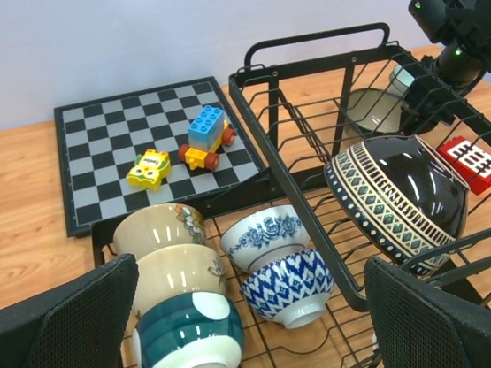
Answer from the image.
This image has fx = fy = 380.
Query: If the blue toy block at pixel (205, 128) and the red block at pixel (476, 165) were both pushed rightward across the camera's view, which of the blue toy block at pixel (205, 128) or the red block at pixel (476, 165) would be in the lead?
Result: the red block
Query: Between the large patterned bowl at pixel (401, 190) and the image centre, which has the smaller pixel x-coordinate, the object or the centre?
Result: the centre
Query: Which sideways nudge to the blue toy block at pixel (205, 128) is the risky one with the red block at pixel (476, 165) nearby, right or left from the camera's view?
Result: right
